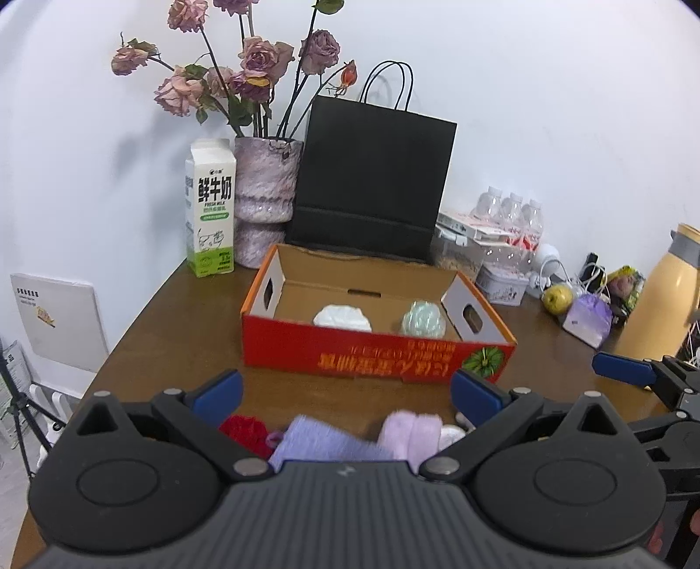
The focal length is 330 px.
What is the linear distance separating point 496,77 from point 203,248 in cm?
69.4

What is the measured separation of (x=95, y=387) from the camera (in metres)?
0.27

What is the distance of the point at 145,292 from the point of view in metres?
0.71

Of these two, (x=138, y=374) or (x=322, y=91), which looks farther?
(x=322, y=91)

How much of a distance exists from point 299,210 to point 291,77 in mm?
277

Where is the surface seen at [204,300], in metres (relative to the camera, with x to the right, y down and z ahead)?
(-0.218, 0.015, 0.469)

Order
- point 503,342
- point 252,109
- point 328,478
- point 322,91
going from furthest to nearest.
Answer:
1. point 322,91
2. point 252,109
3. point 503,342
4. point 328,478

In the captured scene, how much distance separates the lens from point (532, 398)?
0.09 meters

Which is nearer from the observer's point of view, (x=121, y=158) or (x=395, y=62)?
(x=395, y=62)

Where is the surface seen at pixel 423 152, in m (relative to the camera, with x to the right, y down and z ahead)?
(0.131, -0.237, 0.515)

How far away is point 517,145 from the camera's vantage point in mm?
622

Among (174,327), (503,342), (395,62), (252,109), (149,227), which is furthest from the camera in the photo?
(149,227)

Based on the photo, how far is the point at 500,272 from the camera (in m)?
0.63

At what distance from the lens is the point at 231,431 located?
23.7 cm

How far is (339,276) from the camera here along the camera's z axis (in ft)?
1.83

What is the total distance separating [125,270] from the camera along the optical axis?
0.68 m

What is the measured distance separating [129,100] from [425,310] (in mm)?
734

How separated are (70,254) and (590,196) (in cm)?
142.0

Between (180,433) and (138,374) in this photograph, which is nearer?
(180,433)

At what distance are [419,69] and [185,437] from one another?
2.312 ft

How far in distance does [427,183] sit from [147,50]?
54.0cm

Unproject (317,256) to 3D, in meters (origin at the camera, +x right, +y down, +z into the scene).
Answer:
(-0.049, -0.057, 0.540)

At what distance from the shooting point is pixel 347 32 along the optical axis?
49.7cm
